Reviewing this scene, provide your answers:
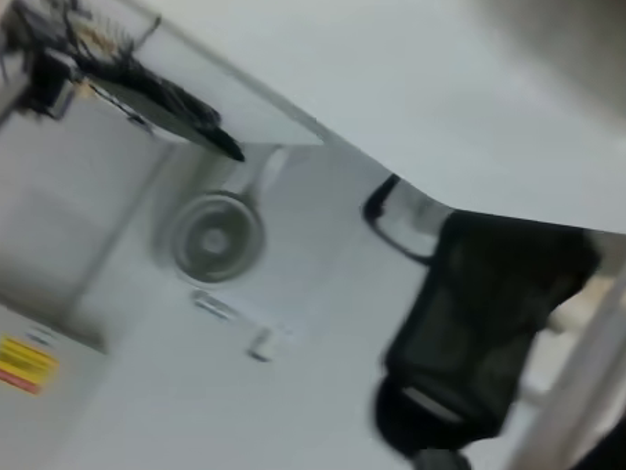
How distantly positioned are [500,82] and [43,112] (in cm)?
201.5

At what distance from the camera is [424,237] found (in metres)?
3.24

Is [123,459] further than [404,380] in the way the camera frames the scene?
Yes

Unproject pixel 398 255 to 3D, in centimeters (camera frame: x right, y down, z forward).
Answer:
(37.9, 8.9, 371.6)

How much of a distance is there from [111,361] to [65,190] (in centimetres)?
74.9

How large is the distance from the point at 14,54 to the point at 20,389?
188.4 cm

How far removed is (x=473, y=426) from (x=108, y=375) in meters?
1.57

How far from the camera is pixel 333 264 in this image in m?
3.65

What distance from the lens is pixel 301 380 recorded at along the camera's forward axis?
3.74 m

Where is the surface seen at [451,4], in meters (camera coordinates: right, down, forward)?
(0.060, -0.099, 0.372)

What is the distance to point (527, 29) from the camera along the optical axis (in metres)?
0.36

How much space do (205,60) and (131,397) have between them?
2676 mm

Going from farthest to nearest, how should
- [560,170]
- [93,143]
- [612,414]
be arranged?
[93,143]
[612,414]
[560,170]

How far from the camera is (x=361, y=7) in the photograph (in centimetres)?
42.7

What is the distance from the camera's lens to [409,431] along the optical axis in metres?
3.05

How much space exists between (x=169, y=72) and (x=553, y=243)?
163.6cm

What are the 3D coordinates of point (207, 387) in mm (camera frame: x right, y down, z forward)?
(-463, 674, 3673)

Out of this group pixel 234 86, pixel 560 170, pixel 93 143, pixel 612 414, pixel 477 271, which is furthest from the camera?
pixel 93 143

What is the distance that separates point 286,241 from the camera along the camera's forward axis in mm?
3596

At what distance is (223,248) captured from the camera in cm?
324.6

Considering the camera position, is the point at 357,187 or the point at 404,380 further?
the point at 357,187

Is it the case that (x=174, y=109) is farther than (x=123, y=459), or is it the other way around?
(x=123, y=459)

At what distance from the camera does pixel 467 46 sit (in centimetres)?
40.1
